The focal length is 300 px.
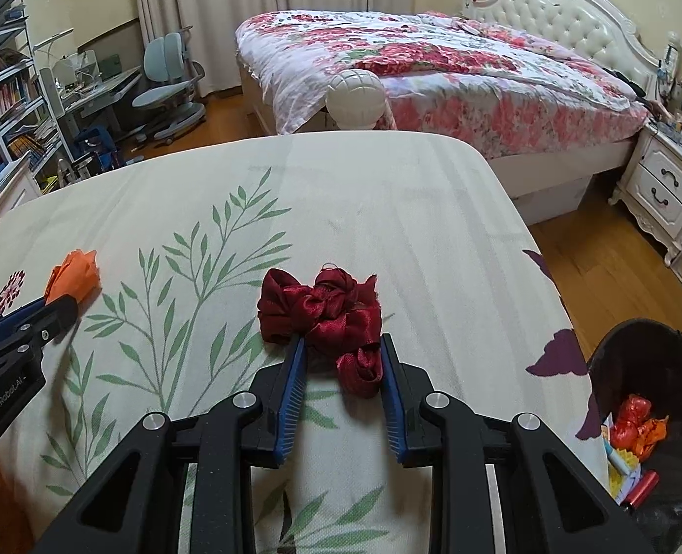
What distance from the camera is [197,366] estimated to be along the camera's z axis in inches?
4.96

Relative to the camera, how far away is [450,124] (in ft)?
1.734

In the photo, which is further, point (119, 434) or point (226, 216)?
point (226, 216)

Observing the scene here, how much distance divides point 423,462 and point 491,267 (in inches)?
4.95

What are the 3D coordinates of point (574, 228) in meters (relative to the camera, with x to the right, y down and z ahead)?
(1.081, -0.218, 1.089)

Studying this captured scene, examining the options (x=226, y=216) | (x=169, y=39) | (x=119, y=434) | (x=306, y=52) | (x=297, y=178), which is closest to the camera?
(x=119, y=434)

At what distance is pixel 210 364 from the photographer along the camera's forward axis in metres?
0.127

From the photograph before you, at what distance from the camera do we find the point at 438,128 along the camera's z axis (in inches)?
20.80

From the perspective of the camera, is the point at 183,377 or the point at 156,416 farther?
the point at 183,377

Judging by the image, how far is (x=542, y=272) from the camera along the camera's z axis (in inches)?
6.25

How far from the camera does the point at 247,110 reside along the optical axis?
1992mm

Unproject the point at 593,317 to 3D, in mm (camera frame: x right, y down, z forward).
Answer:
(910, 154, 813)

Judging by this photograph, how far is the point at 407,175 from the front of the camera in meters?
0.215

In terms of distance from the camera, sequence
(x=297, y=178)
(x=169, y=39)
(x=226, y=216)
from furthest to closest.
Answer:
(x=169, y=39)
(x=297, y=178)
(x=226, y=216)

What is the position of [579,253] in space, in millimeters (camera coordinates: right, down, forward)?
(1010, -91, 997)

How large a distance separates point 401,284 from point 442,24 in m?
2.175

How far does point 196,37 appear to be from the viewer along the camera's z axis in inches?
67.87

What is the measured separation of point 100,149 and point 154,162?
1.750 meters

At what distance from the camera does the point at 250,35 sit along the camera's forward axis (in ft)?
3.568

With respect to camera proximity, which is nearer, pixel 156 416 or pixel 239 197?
pixel 156 416

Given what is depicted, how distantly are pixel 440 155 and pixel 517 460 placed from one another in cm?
23.6

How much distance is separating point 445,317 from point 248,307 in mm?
97

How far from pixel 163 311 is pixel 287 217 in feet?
0.311
